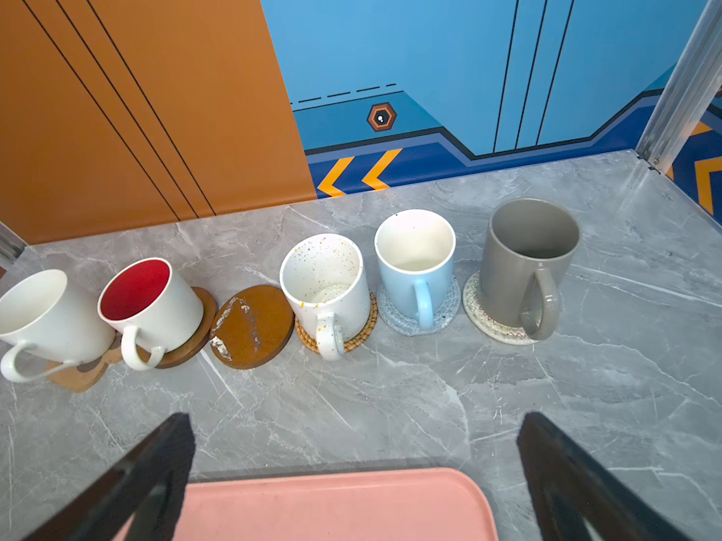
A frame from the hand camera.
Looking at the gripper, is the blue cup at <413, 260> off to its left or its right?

Right.

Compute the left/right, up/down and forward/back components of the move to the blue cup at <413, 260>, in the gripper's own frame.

0.069 m right, 0.105 m down, 0.281 m forward.

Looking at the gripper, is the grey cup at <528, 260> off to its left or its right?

Right.

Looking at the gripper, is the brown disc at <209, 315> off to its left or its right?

Left.

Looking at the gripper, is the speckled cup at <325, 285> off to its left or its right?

Left.

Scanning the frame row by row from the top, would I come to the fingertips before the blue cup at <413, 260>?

No.

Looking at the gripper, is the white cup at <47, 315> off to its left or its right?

Left.

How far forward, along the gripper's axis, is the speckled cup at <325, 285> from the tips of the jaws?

0.296 m.

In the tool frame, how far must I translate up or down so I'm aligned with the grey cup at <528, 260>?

0.053 m down.

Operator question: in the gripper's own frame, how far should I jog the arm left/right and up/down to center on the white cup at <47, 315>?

0.337 m left, 0.134 m down.

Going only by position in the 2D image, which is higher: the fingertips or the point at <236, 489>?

The fingertips.

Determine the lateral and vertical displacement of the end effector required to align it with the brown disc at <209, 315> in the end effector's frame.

0.201 m left, 0.189 m down.

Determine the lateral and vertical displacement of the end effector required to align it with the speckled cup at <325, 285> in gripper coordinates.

0.042 m left, 0.148 m down.

